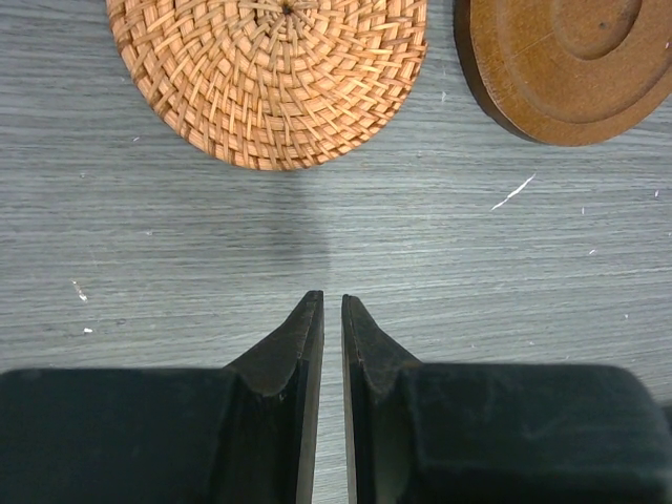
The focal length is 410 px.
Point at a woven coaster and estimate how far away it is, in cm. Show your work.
Pixel: (274, 84)
Edges: (137, 85), (412, 85)
Size in the image = 412 - 137 = 275 px
True size ≈ 9.6 cm
Distance from the camera = focal length · true size / size in the image = 410 · 9.6 / 275 = 14.3 cm
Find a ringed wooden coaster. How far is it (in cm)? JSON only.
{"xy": [568, 72], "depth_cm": 16.3}
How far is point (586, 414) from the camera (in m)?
0.03
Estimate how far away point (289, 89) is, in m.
0.14
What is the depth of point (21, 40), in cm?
12.7
